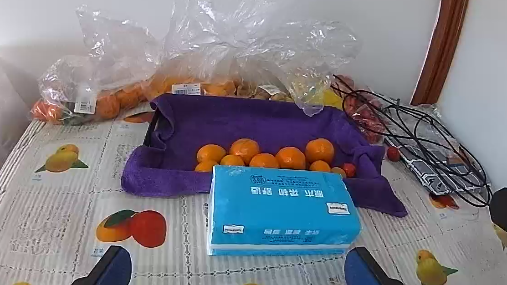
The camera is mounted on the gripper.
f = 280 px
**Question:** Determine whether the blue tissue pack is wider than 0.22m. (yes/no)
**Answer:** No

**Question:** How far back from the lens is the blue tissue pack?
**Answer:** The camera is 0.265m from the blue tissue pack.

**Question:** In three-dimensional space, how far apart are the blue tissue pack seen at (x=261, y=210) and the purple towel seen at (x=198, y=128)?
**Answer:** Around 0.240m, point to point.

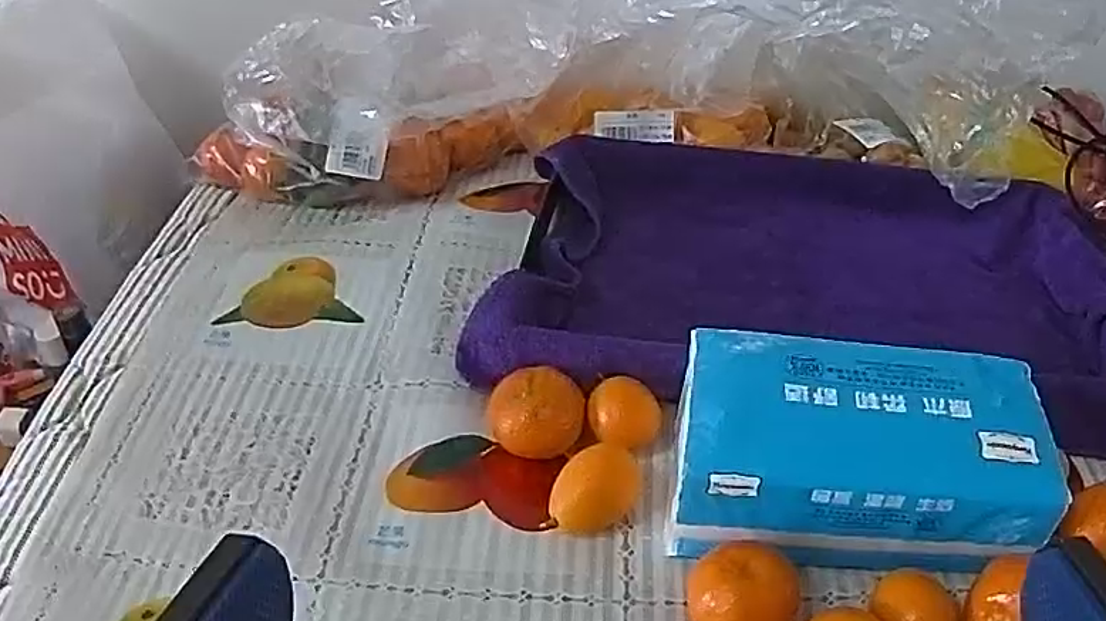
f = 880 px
**Question:** Determine whether the tissue box is wider than 0.14m. (yes/no)
**Answer:** No

**Question:** How far back from the lens is the tissue box?
**Answer:** The camera is 0.318m from the tissue box.

**Question:** In three-dimensional space, how far apart are the tissue box seen at (x=874, y=458) and the purple towel seen at (x=661, y=239)?
**Answer:** Around 0.245m, point to point.

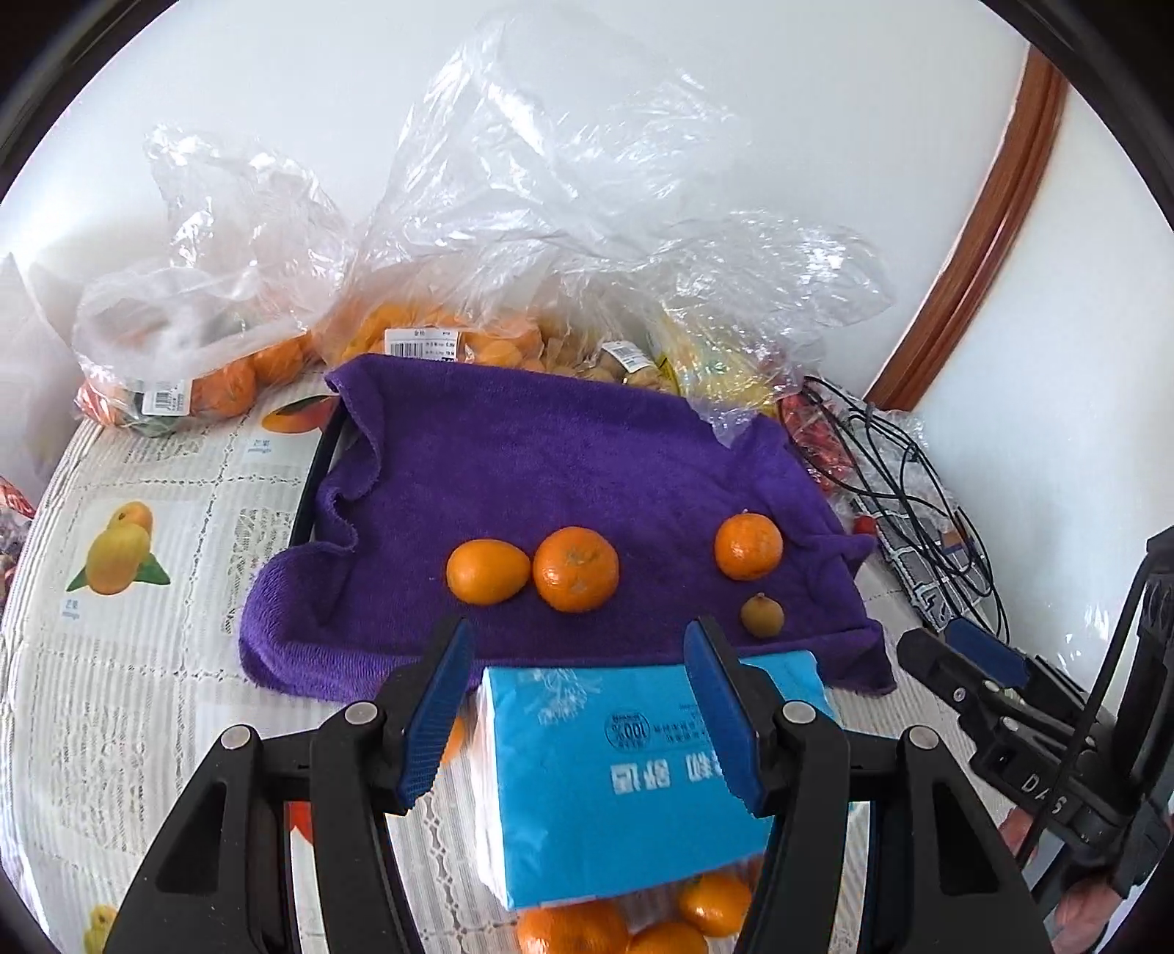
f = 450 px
**Question:** Determine whether the orange seen at (x=577, y=564) is wider than 0.069m. (yes/no)
**Answer:** No

**Question:** How far back from the lens is the orange seen at (x=577, y=564)?
**Answer:** The camera is 0.216m from the orange seen at (x=577, y=564).

**Question:** In three-dimensional space, how far apart are the orange seen at (x=577, y=564) and the purple towel seen at (x=462, y=452)?
**Answer:** Around 0.116m, point to point.

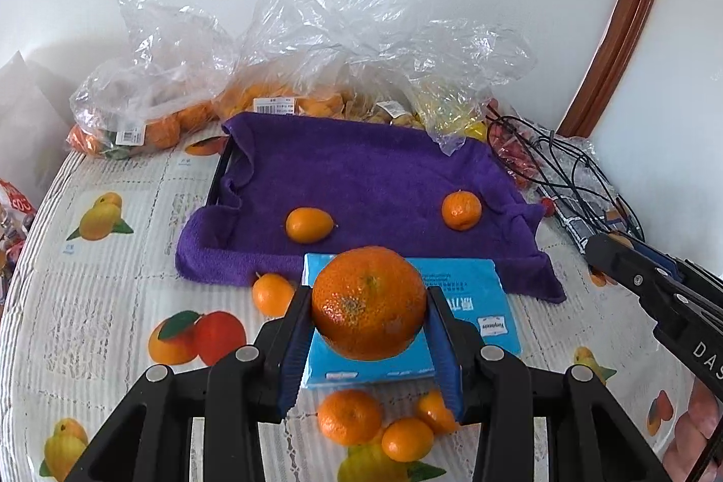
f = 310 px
**Question:** Determine whether the large orange mandarin seen at (x=369, y=296) is wider than 0.088m. (yes/no)
**Answer:** No

**Question:** How far back from the lens is the purple towel?
**Answer:** The camera is 0.363m from the purple towel.

**Question:** In three-dimensional space, how far apart are the small dull-yellow fruit seen at (x=307, y=225) and the purple towel seen at (x=383, y=181)?
**Answer:** Around 0.130m, point to point.

